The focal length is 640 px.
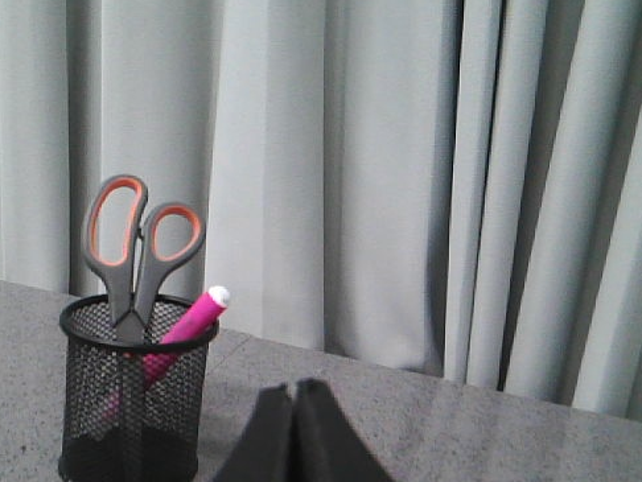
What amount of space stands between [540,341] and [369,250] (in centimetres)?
17.7

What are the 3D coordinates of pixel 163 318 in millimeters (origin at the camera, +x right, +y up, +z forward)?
(-103, -51, 418)

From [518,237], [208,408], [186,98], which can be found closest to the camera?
[208,408]

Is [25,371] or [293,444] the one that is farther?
[25,371]

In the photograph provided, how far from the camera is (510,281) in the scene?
59.4cm

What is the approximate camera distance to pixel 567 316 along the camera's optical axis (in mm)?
593

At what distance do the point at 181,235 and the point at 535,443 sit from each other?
1.251 feet

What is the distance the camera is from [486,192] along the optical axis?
1.877 ft

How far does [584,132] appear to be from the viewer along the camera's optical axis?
55.0 centimetres

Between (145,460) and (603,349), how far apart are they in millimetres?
401

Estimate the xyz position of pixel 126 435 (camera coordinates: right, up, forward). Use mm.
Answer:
(-108, -108, 354)

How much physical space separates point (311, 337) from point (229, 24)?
303mm

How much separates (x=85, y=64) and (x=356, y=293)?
0.36 m

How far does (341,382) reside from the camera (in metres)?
0.56

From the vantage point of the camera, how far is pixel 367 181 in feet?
2.02

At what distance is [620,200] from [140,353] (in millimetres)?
428

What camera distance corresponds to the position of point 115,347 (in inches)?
13.08

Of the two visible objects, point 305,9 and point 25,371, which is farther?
point 305,9

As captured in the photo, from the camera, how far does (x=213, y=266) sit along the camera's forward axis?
64.2 cm

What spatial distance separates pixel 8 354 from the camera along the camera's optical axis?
1.704 ft

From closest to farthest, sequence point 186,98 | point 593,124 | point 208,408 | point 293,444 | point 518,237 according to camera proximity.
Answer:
point 293,444, point 208,408, point 593,124, point 518,237, point 186,98

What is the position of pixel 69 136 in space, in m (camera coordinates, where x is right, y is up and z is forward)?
(-0.263, 0.109, 0.673)

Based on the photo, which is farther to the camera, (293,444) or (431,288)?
(431,288)
